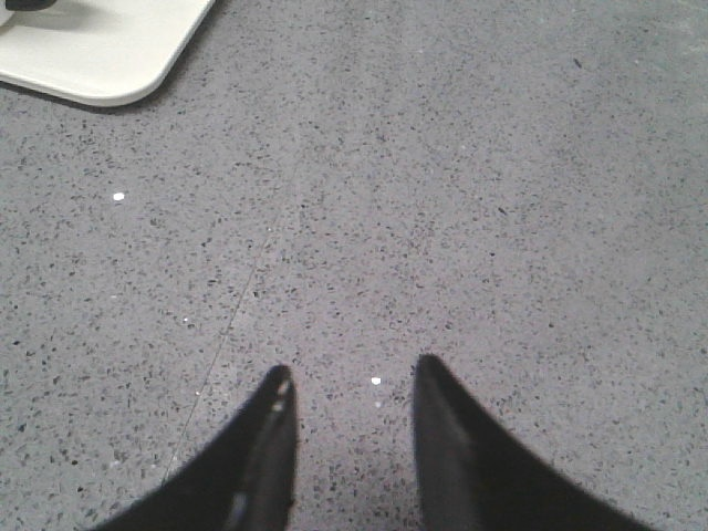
[request] Of point (x=65, y=371) and point (x=446, y=451), which one is farther from the camera? Use a full sentence.
[reply] Measured from the camera, the farther of point (x=446, y=451) and point (x=65, y=371) is point (x=65, y=371).
[request] Of point (x=627, y=433) and point (x=360, y=210), which one is farther from the camera? Use a full sentence.
[reply] Measured from the camera, the farther of point (x=360, y=210) and point (x=627, y=433) is point (x=360, y=210).
[request] What depth does the camera see point (x=276, y=250) at? Use a full sentence.
[reply] The estimated depth of point (x=276, y=250) from the camera is 28.0 centimeters.
[request] At what distance from the camera does point (x=56, y=312) appear? Use a full sentence.
[reply] Seen from the camera, point (x=56, y=312) lies at a depth of 24.4 centimeters.
[request] Along the viewing direction, how far away is point (x=674, y=365)? Use a full sentence.
[reply] The range from the camera to point (x=674, y=365) is 28.0 centimeters.
